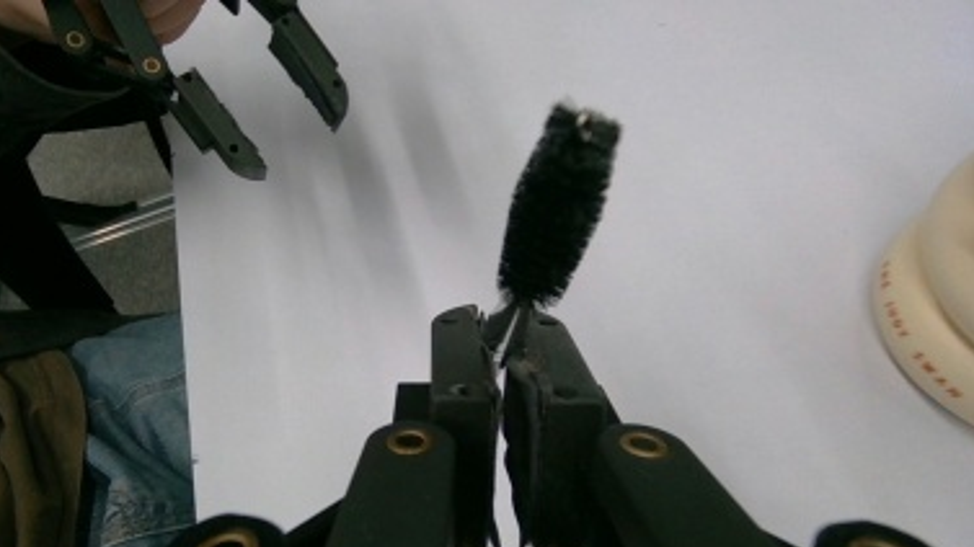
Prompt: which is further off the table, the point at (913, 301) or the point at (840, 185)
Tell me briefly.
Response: The point at (913, 301) is higher.

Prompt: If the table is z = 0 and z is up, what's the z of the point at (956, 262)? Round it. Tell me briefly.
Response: Its height is 6 cm.

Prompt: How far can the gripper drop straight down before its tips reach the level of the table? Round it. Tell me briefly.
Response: The drop is 12 cm.

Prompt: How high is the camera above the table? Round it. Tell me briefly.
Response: The camera is at 22 cm.

